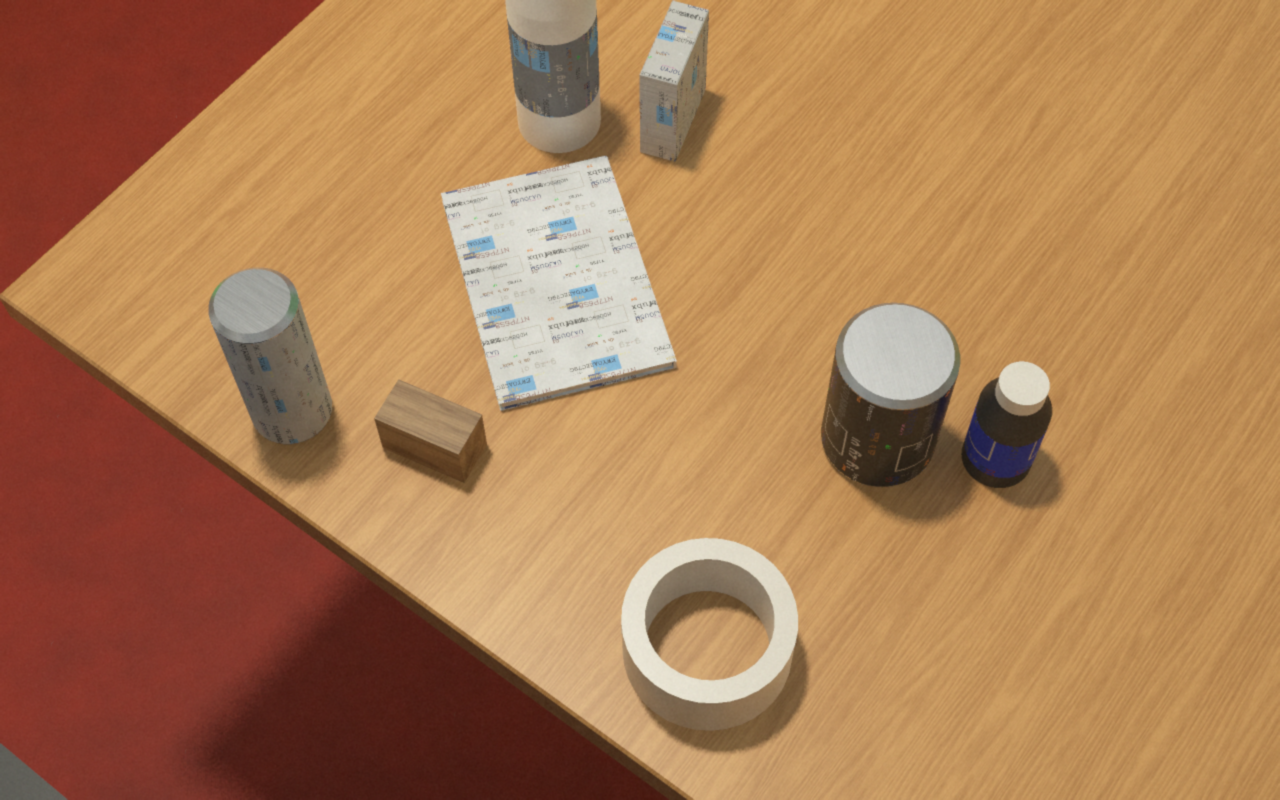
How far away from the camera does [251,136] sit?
4.093 feet

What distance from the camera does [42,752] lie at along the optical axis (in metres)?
1.741

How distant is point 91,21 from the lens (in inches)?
87.12

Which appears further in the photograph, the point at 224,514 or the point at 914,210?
the point at 224,514

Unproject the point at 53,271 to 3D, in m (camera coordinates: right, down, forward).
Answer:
(-0.403, -0.088, 1.191)

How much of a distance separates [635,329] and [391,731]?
74.9 cm

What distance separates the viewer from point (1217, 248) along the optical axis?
1.197 meters

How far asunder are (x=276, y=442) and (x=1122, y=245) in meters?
0.589

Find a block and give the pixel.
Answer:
(431,430)

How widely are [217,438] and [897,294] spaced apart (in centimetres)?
46.3

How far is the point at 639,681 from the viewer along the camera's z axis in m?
1.015

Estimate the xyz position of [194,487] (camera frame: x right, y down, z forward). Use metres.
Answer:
(-0.484, 0.095, 1.886)

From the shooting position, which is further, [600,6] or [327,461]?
[600,6]

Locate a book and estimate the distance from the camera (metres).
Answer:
(556, 283), 1.173 metres

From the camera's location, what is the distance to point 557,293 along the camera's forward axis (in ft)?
3.836

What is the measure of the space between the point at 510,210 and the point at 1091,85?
0.436 metres

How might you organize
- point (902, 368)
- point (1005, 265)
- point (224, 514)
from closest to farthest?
point (902, 368) < point (1005, 265) < point (224, 514)

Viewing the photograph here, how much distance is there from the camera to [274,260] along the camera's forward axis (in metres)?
1.195

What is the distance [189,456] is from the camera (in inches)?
75.01
